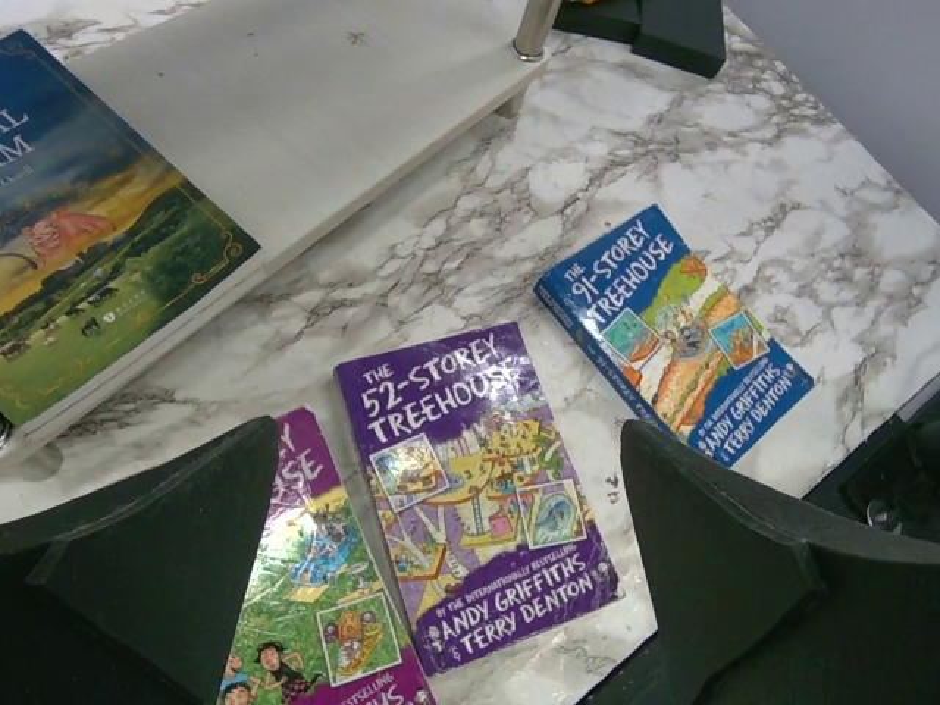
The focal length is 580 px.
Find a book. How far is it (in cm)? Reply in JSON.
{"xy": [494, 542], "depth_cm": 35.4}
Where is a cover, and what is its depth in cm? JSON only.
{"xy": [112, 246], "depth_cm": 30.7}
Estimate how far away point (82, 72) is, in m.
0.38
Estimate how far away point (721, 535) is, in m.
0.09
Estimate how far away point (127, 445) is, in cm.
35.0
